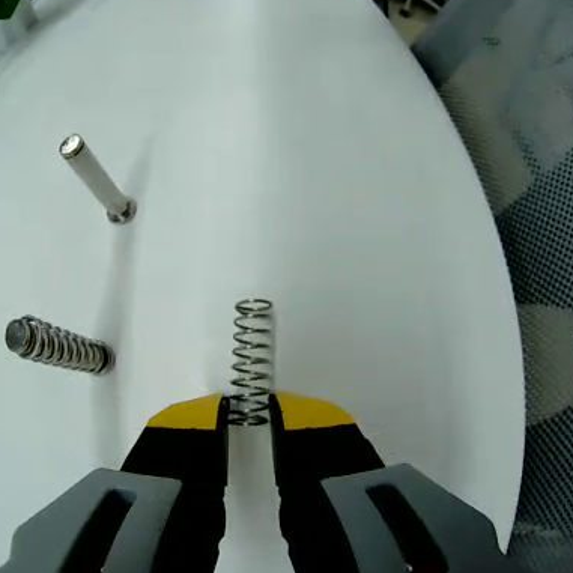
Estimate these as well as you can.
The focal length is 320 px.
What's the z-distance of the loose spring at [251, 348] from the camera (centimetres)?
About 13.2 centimetres.

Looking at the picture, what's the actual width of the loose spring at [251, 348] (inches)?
About 0.7 inches.

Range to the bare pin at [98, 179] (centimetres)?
About 13.6 centimetres.

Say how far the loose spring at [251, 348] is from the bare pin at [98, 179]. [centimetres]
About 10.4 centimetres.

